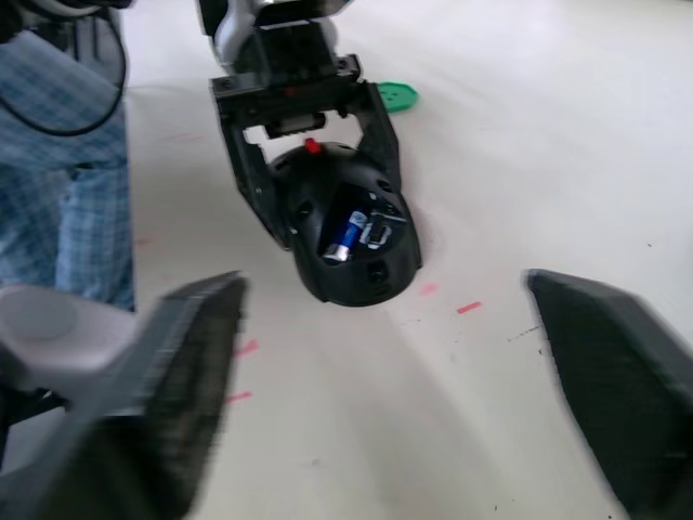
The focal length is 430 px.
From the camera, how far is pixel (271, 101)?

Approximately 8.3 in.

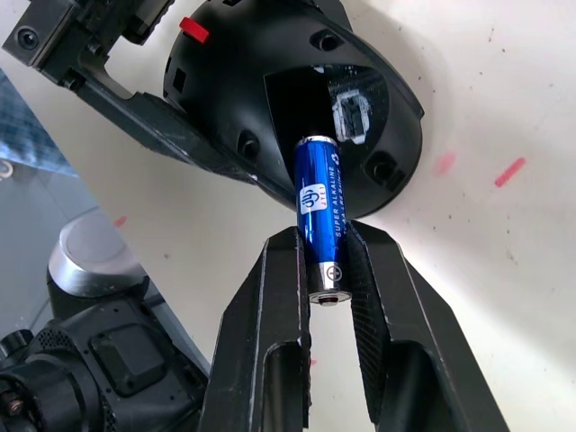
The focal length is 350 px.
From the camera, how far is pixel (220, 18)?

Approximately 4.9 in.

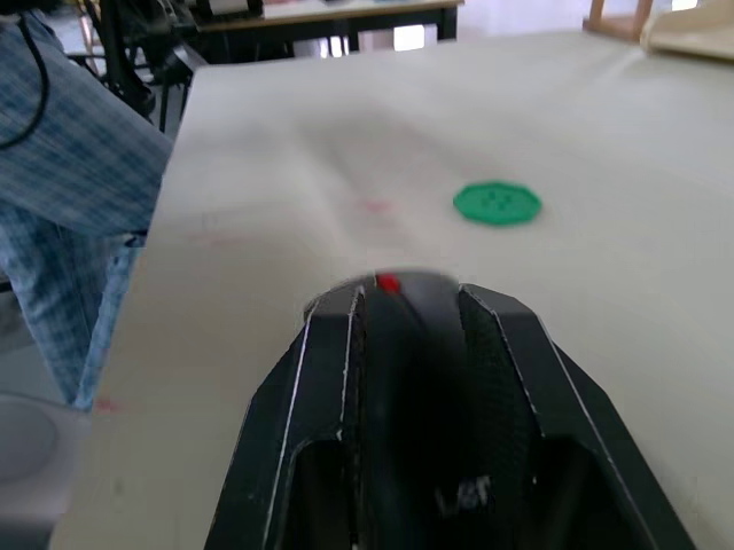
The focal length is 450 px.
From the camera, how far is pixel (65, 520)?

Approximately 4.8 in.

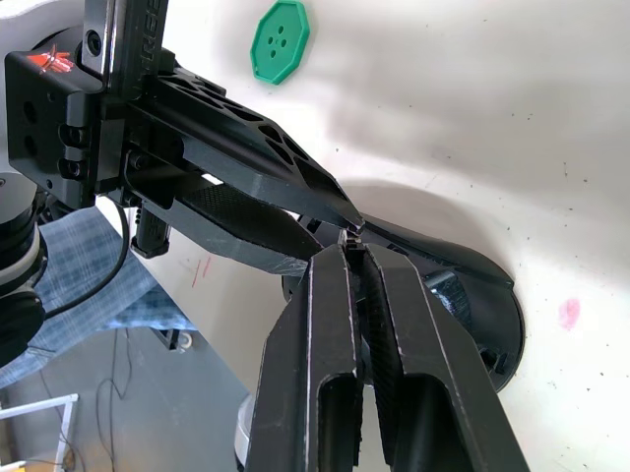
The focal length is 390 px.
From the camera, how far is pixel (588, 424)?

Approximately 4.8 in.

